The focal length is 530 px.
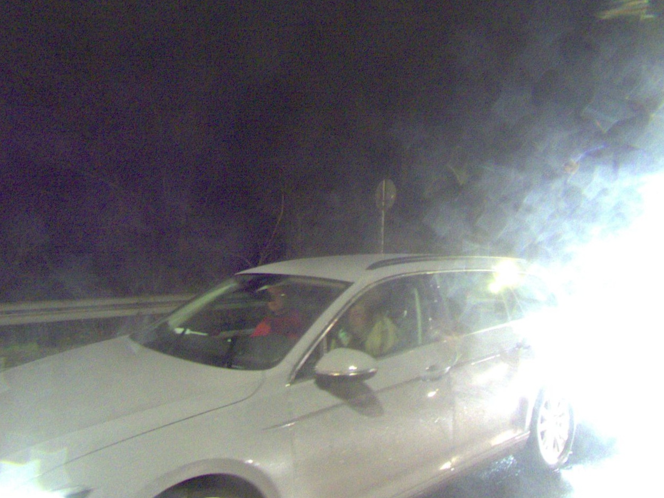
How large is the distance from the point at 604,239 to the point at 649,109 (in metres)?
23.1

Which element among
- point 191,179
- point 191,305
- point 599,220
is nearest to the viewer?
point 191,305

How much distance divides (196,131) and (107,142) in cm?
365

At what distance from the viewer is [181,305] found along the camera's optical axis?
11.6 ft

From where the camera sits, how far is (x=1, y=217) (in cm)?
1305

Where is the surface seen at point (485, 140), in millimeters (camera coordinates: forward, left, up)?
(26650, -7575, 5193)

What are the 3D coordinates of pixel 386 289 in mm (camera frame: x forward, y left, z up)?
(3159, -322, -236)

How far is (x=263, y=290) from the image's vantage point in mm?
3003

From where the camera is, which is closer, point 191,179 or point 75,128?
point 75,128

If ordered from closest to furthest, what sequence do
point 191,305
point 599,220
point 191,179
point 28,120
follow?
point 191,305 → point 28,120 → point 191,179 → point 599,220

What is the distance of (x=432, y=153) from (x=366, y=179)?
3077 mm

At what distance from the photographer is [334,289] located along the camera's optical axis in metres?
2.98

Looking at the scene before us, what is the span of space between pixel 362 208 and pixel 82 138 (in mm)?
12643

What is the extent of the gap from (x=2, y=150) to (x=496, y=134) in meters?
20.3

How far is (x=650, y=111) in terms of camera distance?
46037 mm

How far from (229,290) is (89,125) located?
13.4 metres

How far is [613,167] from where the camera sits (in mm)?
30788

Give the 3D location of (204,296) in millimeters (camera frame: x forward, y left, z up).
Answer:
(3566, 874, -314)

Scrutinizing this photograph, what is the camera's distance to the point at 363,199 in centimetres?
2366

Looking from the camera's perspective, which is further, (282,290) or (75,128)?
(75,128)

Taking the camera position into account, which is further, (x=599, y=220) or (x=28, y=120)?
(x=599, y=220)

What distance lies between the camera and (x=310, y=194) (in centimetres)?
1639

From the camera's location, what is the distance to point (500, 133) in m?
25.2
